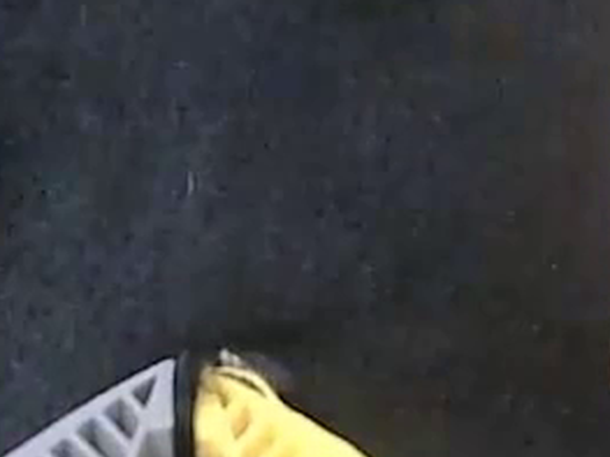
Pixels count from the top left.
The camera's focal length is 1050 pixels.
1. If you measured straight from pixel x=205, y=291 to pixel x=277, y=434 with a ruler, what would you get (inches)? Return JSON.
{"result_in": 1.2}
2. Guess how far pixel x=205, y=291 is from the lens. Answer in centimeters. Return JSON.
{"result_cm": 14.3}
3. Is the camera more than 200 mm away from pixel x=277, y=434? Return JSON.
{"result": false}
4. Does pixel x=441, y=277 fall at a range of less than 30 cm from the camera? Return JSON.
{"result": true}
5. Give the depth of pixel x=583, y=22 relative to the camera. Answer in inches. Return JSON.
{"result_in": 5.6}
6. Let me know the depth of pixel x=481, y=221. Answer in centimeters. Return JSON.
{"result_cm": 14.3}
